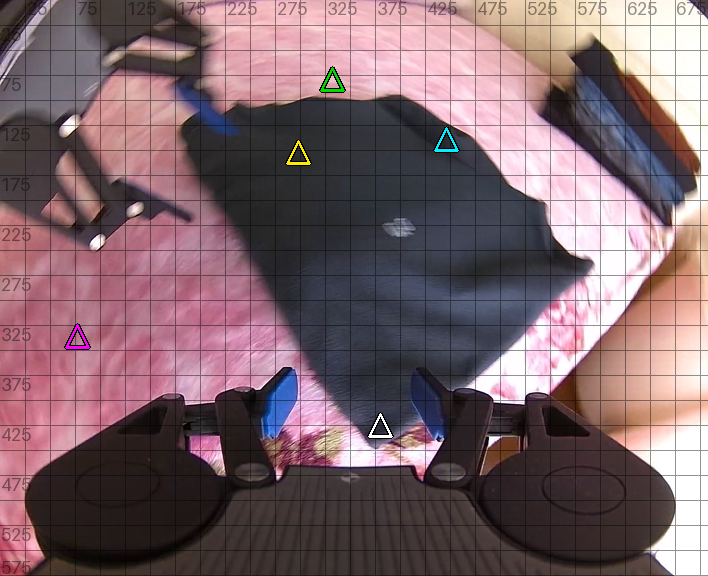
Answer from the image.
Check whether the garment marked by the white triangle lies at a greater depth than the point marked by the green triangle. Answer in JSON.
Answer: {"value": false}
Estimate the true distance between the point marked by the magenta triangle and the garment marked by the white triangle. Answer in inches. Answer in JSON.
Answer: {"value_in": 7.7}
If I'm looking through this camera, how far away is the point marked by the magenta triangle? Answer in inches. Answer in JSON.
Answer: {"value_in": 6.2}
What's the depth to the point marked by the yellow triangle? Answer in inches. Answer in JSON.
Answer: {"value_in": 8.5}
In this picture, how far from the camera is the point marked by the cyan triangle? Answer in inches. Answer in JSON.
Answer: {"value_in": 9.7}
